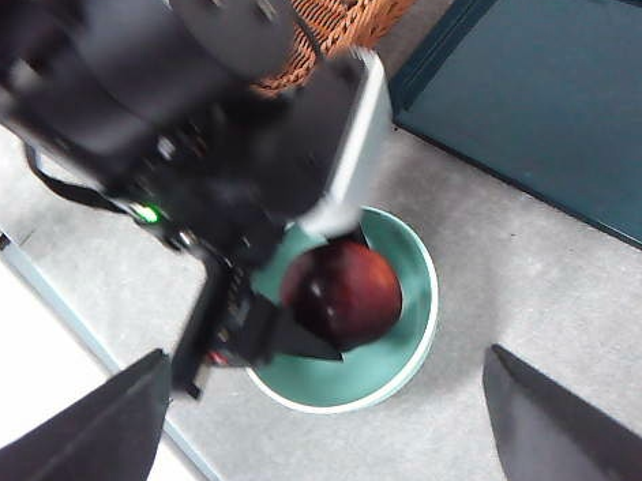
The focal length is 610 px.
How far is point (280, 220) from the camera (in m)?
0.242
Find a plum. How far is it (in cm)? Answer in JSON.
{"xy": [345, 290], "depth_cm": 30.7}
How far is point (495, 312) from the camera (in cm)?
36.1
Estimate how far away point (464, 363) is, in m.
0.355
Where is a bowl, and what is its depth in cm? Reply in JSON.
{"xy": [417, 311], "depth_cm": 33.8}
